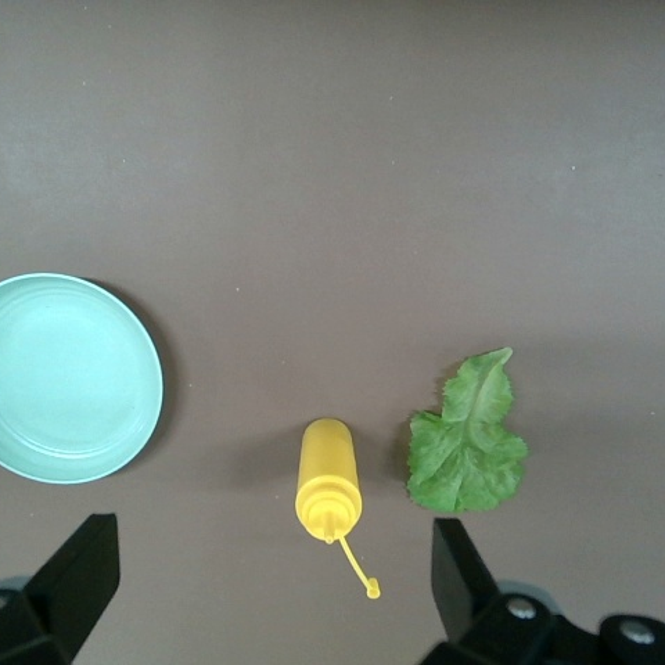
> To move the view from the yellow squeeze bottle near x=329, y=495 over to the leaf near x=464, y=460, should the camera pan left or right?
right
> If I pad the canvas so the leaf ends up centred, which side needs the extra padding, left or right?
right
